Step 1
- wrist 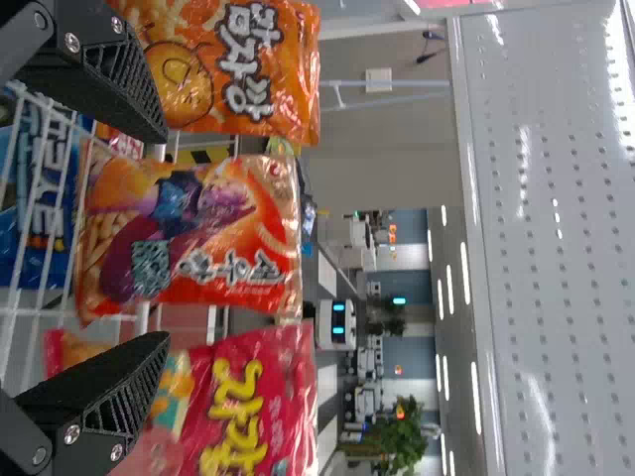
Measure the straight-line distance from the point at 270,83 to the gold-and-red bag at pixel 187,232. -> 18.3cm
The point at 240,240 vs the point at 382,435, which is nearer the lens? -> The point at 240,240
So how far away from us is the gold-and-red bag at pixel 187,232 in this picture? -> 33.6cm
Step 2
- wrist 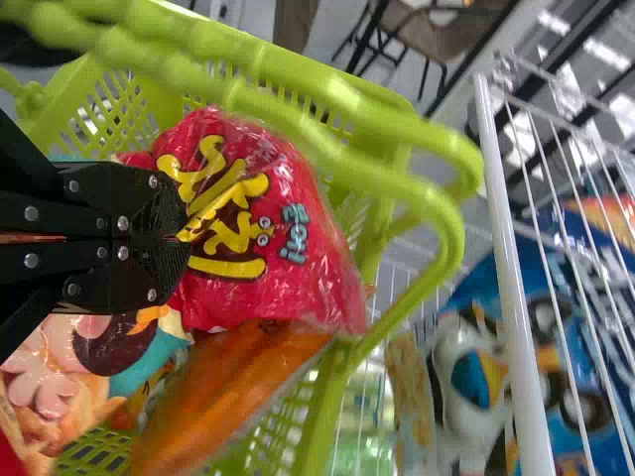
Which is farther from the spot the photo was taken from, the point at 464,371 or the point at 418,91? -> The point at 418,91
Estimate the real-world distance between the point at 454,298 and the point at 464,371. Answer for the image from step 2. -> 9.7cm
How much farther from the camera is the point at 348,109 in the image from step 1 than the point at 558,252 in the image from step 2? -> 142.6cm
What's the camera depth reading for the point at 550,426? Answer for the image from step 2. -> 29.4cm
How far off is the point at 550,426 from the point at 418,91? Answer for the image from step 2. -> 216.9cm
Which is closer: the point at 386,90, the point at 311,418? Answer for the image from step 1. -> The point at 311,418
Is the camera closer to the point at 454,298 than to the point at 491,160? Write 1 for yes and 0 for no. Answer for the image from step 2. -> 0
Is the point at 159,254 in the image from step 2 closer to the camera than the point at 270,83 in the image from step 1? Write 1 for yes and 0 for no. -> 1
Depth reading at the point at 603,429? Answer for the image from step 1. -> 31.8cm
